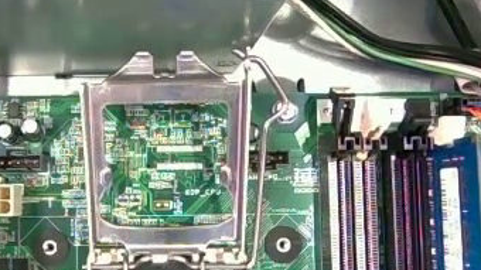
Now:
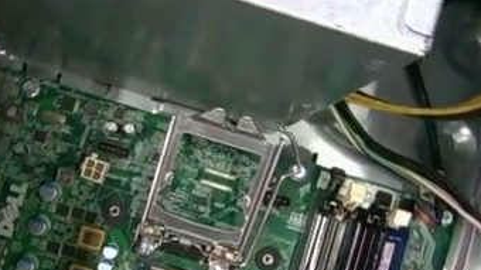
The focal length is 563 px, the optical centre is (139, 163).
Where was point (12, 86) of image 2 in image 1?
out of view
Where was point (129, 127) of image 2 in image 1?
[29, 125]
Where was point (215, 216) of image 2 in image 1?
[192, 210]
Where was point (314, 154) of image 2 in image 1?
[299, 81]
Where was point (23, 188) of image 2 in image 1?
out of view
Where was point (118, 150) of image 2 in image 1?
[25, 161]
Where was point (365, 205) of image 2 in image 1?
[394, 127]
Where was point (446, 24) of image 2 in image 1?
out of view
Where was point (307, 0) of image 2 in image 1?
out of view
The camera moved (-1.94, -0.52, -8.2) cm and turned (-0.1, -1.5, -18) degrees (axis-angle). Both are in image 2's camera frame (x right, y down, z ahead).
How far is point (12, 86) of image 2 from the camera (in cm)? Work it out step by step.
Same point in image 1: out of view, so can't triangulate
Estimated depth ≈ 26.9 cm
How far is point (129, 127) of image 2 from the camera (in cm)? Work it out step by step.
Same point in image 1: (29, 125)
Lens distortion: small
Without the rotation = (29, 125) rotated by (0.1, 1.5, 18) degrees = (61, 94)
Shift in x = 61 - 129 = -68 px
Pixels from centre = 61 - 139 = -78 px
Depth = (focal length · move right - pixels from centre · move ahead) / shift = (563 · (-1.94) - (-78) · (-8.2)) / (-68) = (-1092.22 - 639.6) / (-68) = -1731.82 / (-68) = 25.5 cm
